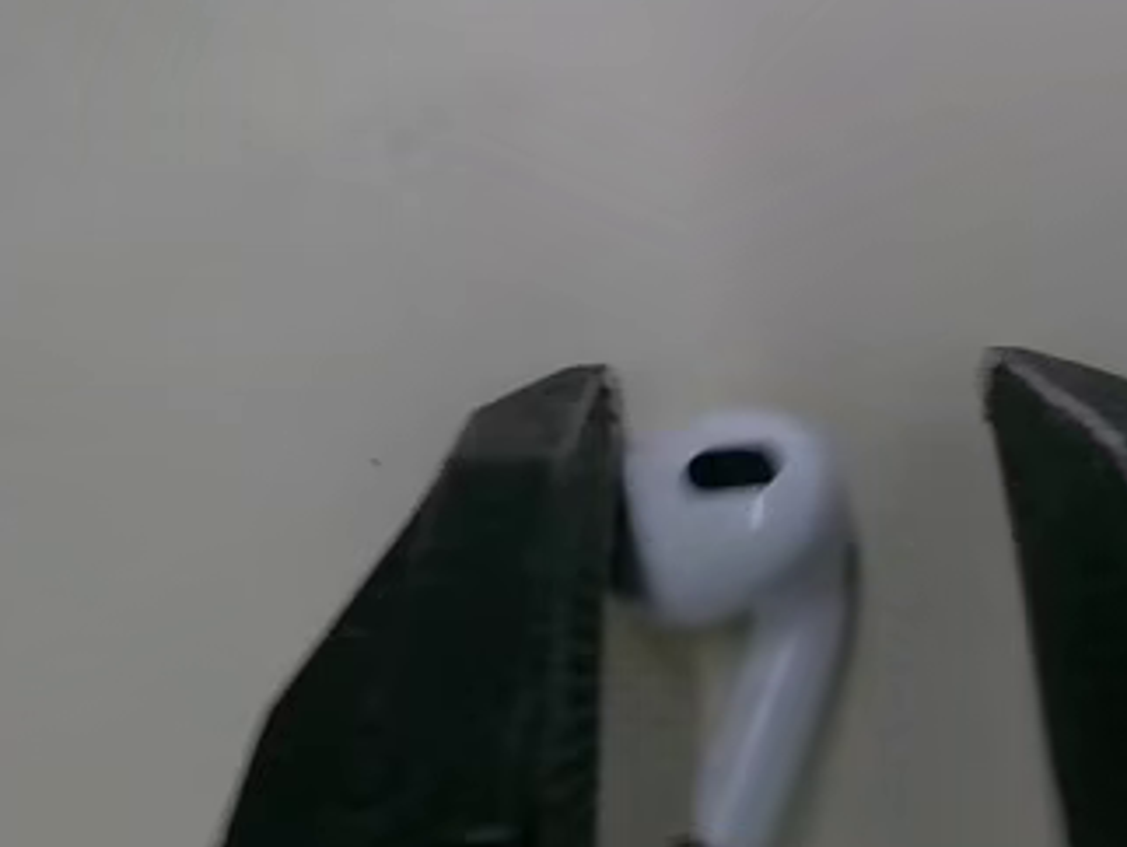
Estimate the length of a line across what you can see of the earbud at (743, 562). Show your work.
Real span: about 2.8 cm
Opposite edges: (720, 414), (783, 811)
Span in the image = sqrt((783 - 720)^2 + (811 - 414)^2) = 402 px
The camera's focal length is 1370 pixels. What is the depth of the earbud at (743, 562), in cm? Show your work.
Depth = focal length * real span / span in the image = 1370 * 2.8 / 402 = 9.5 cm
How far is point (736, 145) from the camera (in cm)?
10.5
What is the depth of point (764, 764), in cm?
9.3
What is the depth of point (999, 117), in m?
0.105
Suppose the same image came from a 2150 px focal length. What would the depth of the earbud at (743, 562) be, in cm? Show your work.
Depth = focal length * real span / span in the image = 2150 * 2.8 / 402 = 15.0 cm
